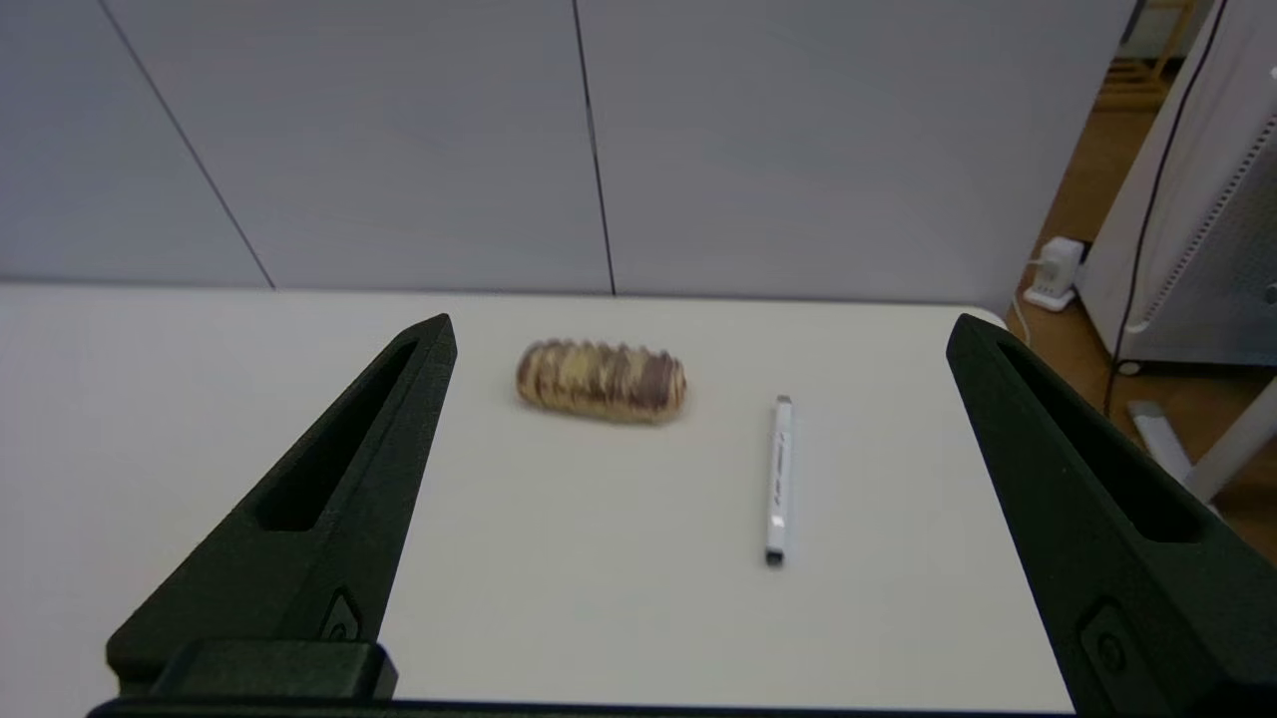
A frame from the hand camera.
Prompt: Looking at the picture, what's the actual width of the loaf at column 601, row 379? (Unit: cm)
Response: About 6.9 centimeters

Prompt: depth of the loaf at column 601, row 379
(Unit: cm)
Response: About 56.1 centimeters

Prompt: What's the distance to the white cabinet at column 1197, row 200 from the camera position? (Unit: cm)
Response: About 127.4 centimeters

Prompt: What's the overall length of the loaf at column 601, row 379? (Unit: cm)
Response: About 15.2 centimeters

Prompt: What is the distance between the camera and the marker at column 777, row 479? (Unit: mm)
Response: About 521 millimeters

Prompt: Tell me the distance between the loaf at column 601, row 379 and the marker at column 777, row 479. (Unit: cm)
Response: About 17.0 centimeters

